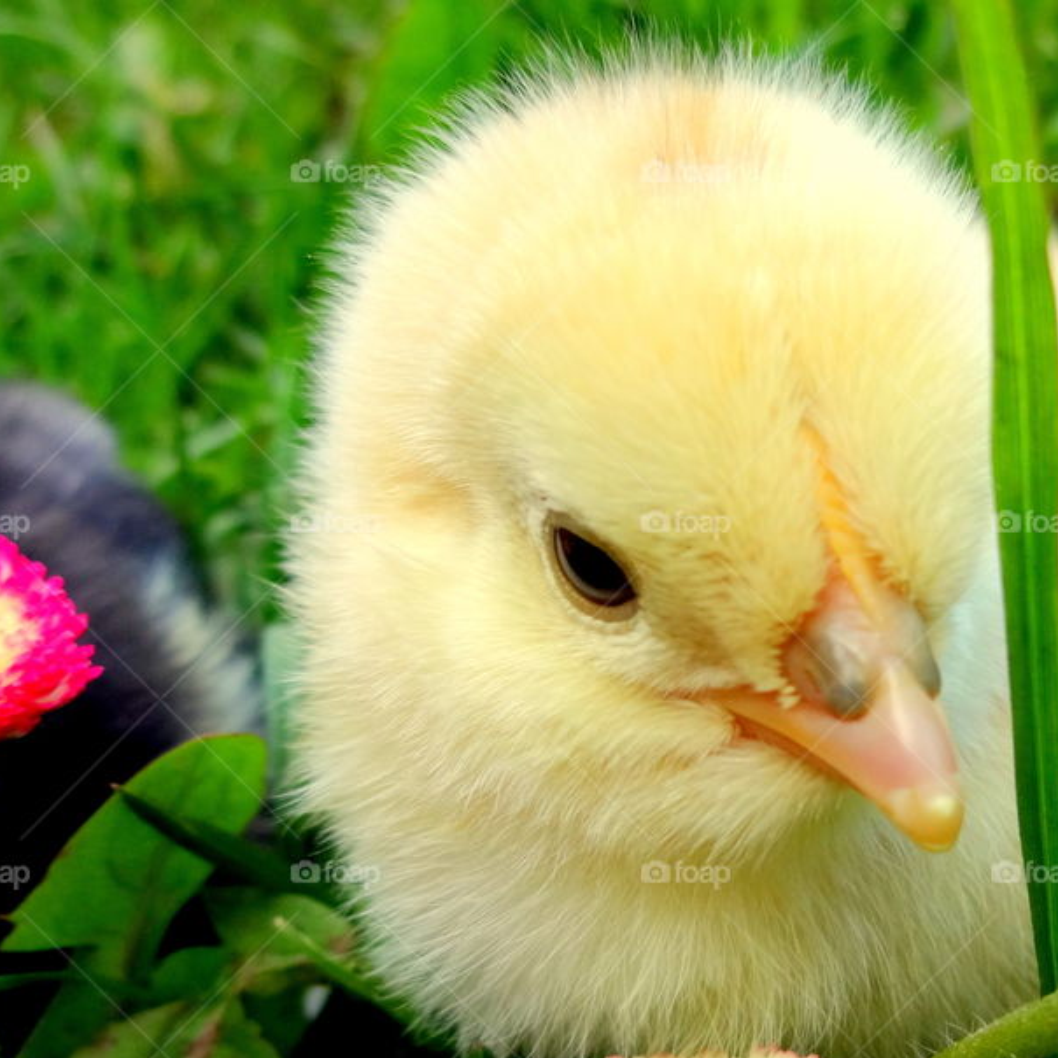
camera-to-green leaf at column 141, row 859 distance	5.9 inches
